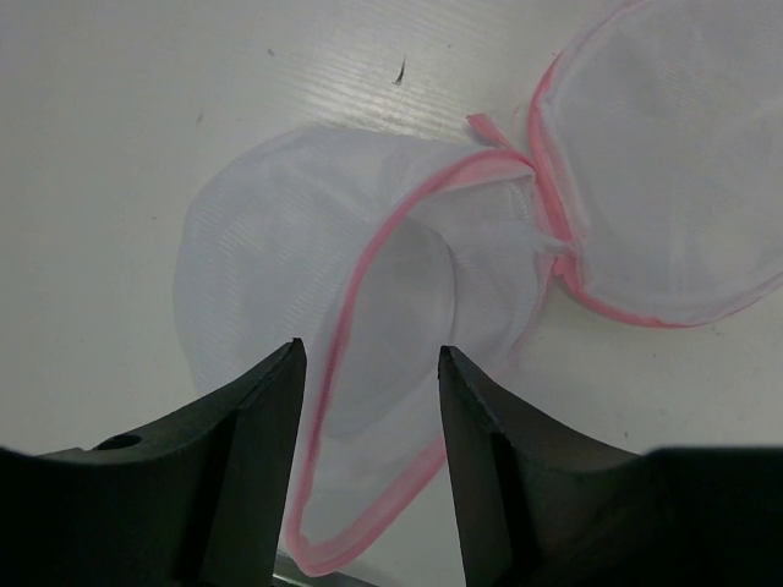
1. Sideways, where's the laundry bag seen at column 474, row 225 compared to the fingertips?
right by 4 cm
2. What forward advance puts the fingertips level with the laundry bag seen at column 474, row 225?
8 cm
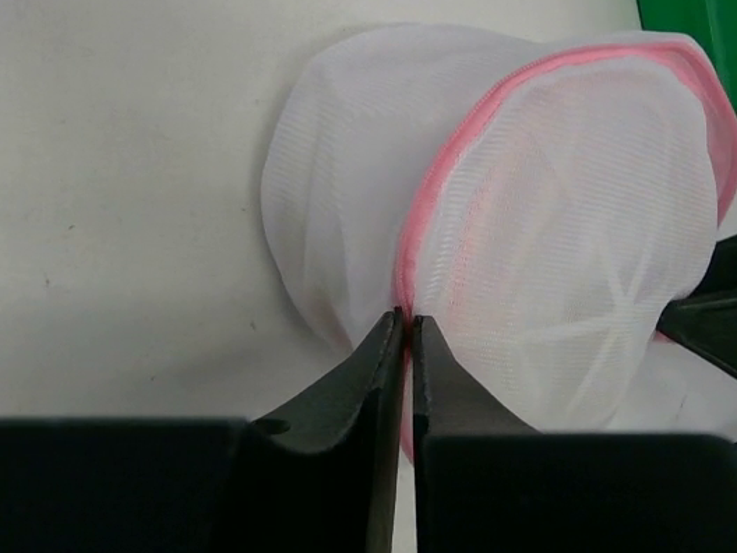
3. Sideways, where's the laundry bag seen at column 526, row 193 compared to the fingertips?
right by 4 cm
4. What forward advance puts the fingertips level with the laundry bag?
4 cm
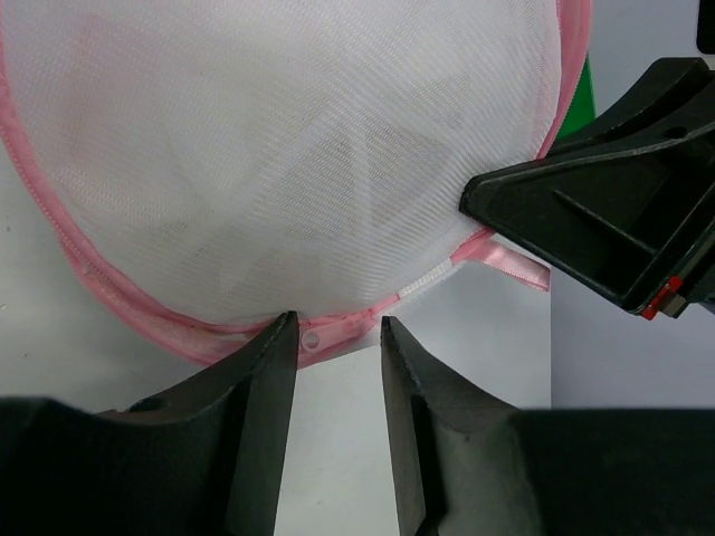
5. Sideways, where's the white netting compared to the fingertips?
left by 2 cm
